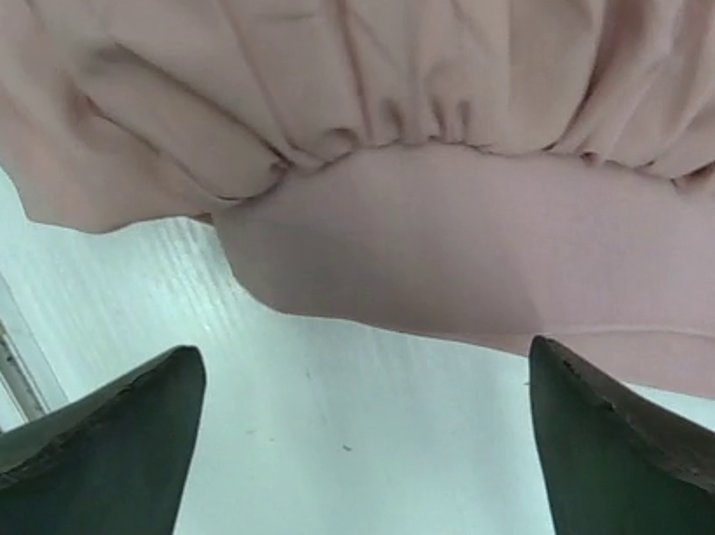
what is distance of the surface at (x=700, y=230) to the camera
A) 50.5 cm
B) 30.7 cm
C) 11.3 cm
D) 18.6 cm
D)
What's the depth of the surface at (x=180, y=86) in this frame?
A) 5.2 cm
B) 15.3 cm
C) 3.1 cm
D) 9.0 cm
B)
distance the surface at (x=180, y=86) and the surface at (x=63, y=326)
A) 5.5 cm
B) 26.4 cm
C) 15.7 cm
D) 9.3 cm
D)
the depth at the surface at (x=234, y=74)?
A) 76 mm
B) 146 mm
B)
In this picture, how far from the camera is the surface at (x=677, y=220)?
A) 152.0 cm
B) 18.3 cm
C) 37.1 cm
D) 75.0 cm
B)
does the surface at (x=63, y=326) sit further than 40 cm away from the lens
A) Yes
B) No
B)
